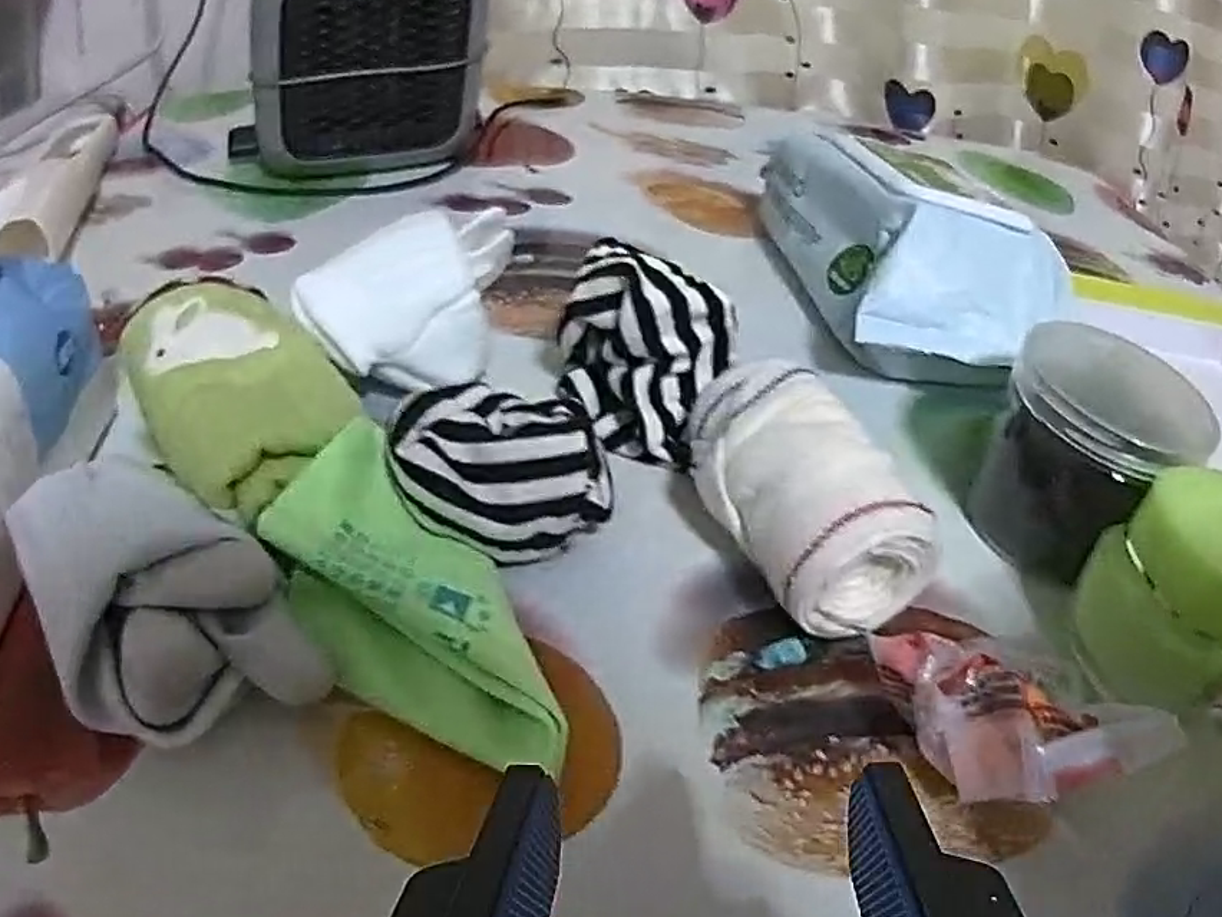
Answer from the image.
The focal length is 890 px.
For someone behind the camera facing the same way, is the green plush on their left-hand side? yes
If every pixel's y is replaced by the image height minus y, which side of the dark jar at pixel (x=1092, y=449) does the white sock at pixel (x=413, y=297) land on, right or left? left
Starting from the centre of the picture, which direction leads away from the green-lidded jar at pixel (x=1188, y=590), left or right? left
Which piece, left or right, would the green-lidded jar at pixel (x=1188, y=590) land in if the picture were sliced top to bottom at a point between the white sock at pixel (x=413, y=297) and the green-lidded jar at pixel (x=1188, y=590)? right
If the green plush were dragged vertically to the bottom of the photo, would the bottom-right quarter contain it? no
